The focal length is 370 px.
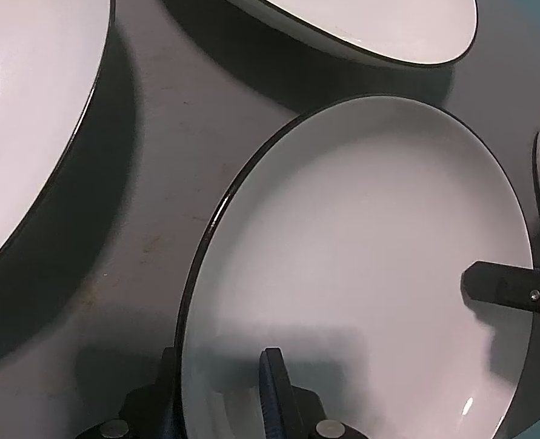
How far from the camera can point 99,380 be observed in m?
0.12

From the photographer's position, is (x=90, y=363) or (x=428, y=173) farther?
(x=428, y=173)

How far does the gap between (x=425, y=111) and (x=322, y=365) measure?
0.349ft

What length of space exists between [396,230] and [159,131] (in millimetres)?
104

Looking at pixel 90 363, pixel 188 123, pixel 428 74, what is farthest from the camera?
pixel 428 74

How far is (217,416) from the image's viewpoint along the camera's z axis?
10.8cm

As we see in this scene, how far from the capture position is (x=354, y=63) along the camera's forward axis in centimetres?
17.7

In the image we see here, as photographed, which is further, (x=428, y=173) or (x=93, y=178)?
(x=428, y=173)

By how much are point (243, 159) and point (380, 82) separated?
9.1cm

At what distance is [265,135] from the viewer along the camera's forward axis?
15.6 centimetres

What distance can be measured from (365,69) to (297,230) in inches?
4.12

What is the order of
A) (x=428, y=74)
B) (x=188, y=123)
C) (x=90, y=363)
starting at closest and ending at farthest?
1. (x=90, y=363)
2. (x=188, y=123)
3. (x=428, y=74)

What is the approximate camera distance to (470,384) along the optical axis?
15.1 centimetres

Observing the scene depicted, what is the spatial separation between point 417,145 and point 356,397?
105 millimetres

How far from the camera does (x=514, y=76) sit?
0.25 m

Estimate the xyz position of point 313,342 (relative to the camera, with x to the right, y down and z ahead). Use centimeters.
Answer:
(1.7, 4.5, 13.3)

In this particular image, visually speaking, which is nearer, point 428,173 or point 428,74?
point 428,173

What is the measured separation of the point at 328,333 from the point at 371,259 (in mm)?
34

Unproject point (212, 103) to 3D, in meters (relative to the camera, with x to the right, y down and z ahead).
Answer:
(-0.023, -0.048, 0.147)

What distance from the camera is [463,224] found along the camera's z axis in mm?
160

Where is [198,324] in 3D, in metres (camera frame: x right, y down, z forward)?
(-0.021, 0.031, 0.108)

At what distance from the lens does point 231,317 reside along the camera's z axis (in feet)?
0.38

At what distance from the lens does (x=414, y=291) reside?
6.09 inches
